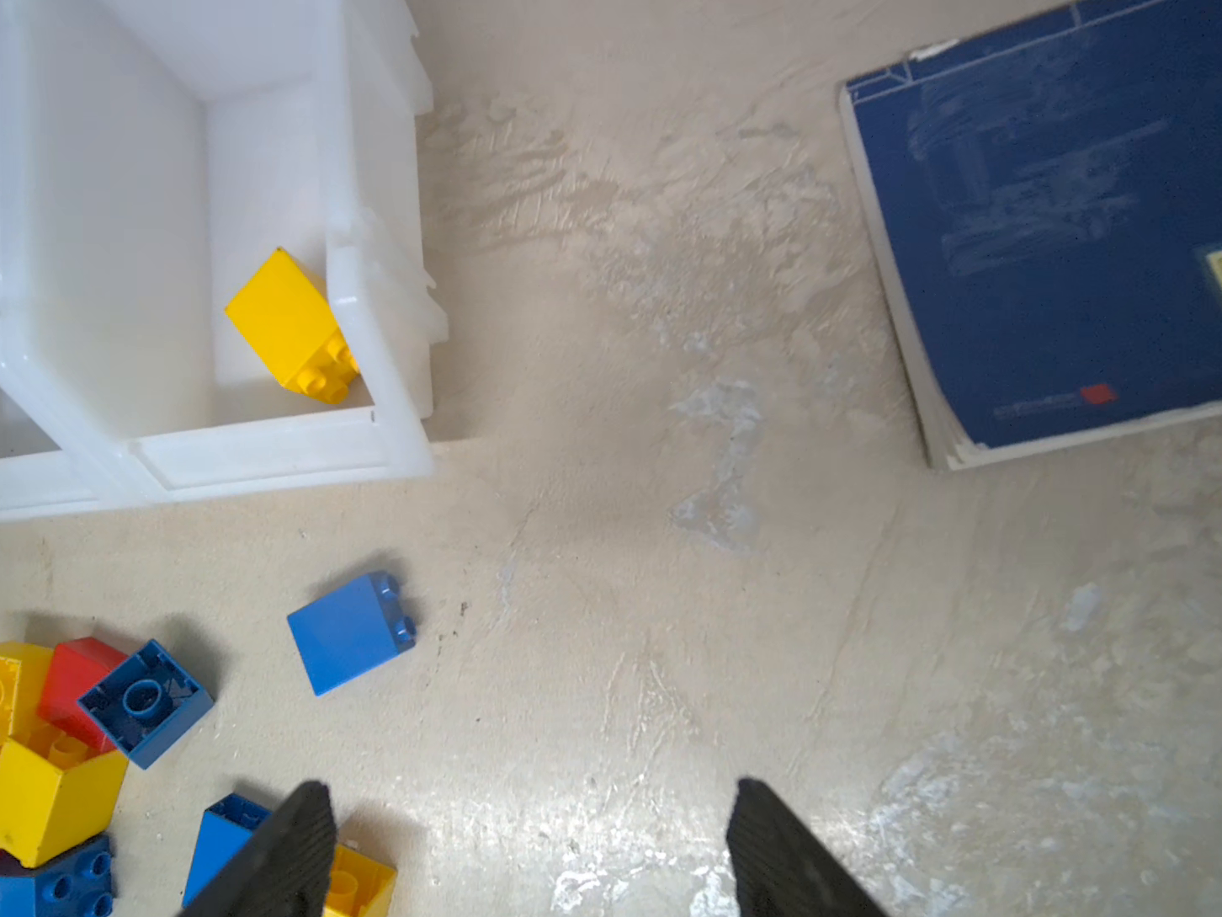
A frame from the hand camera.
Query: From the viewpoint of someone facing the lens, which side is the blue brick @ (353, 629) on when compared to the yellow brick @ (5, 671), left or right?
A. right B. left
Result: B. left
Query: Would moving the gripper rightward in the image take it from the blue brick @ (353, 629) toward the yellow brick @ (5, 671)?
A. no B. yes
Result: A. no
